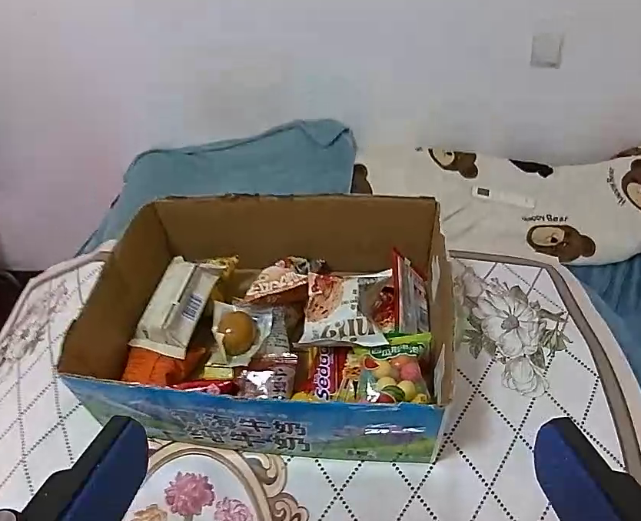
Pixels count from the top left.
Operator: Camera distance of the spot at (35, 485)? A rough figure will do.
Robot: 39 centimeters
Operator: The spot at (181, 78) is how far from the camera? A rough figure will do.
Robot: 125 centimeters
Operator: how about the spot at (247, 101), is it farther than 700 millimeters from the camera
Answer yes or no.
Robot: yes
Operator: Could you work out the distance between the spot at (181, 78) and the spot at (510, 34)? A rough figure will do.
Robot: 89 centimeters
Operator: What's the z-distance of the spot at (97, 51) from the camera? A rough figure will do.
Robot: 121 centimeters
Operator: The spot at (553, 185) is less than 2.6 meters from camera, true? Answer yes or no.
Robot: yes
